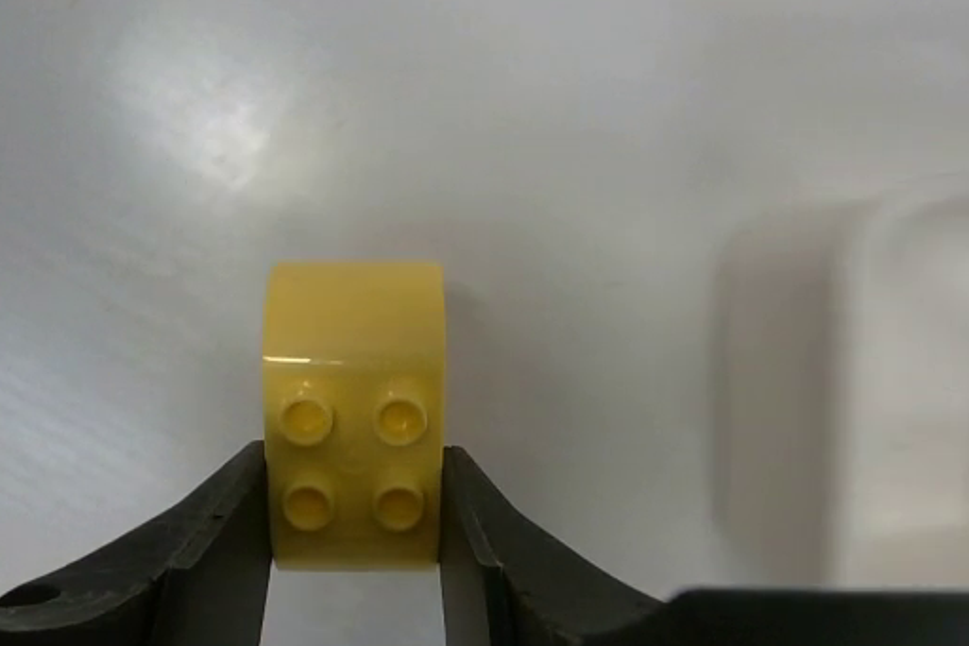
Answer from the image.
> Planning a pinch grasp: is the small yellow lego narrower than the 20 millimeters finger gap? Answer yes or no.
No
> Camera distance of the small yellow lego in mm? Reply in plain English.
Depth: 137 millimeters.
